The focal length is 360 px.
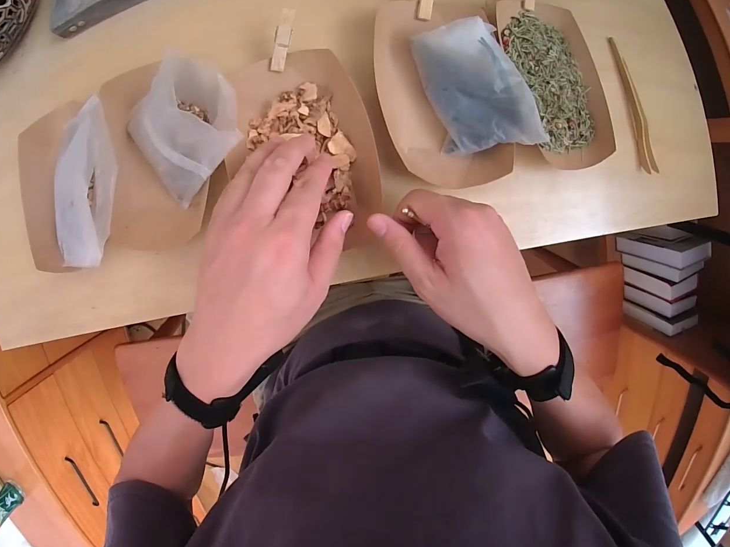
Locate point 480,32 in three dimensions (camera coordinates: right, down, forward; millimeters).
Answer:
(104, -199, 237)

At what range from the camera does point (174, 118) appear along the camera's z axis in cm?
20.7

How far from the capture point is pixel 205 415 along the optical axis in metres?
0.222

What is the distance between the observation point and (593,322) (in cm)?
67.6

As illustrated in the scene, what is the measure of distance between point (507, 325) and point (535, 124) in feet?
0.543

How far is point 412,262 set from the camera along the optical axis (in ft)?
0.797

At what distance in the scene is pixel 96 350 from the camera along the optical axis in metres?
0.809

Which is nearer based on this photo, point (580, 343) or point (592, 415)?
point (592, 415)

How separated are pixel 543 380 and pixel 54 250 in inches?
18.13

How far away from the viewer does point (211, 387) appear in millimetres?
214

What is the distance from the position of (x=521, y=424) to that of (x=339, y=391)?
7.81 inches

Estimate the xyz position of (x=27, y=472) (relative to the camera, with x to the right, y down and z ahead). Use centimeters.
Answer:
(-75.4, 45.8, 44.0)

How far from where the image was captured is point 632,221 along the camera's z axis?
0.339 m

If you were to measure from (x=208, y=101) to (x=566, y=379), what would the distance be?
0.355 metres

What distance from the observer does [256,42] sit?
280 millimetres

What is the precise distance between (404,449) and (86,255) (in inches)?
12.09

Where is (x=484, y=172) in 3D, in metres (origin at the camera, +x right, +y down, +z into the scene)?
(0.106, -0.088, 0.293)

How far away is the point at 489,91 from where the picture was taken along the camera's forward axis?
10.15 inches

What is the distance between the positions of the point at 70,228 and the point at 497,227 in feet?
1.177
